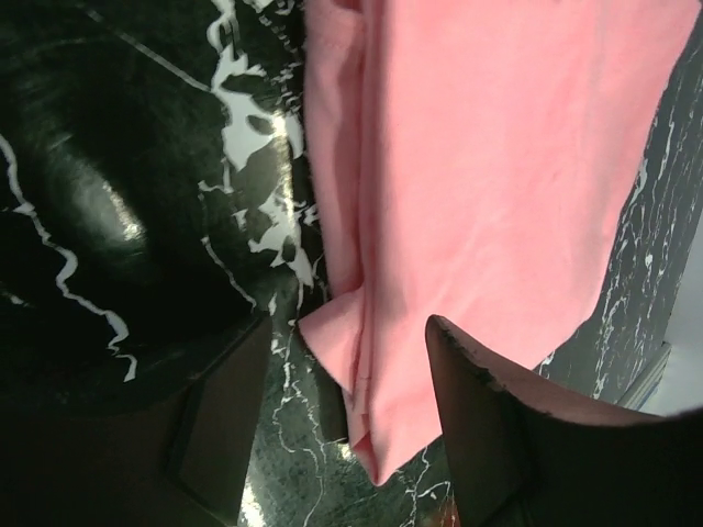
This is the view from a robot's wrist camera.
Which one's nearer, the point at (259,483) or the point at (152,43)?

The point at (152,43)

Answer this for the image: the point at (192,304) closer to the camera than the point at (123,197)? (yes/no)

No

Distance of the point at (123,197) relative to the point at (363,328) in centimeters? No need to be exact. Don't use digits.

Nine centimetres

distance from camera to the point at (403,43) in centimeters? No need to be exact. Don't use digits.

Twelve centimetres

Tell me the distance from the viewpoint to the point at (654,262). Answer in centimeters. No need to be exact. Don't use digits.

Forty-eight centimetres

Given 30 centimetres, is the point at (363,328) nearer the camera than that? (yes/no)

Yes

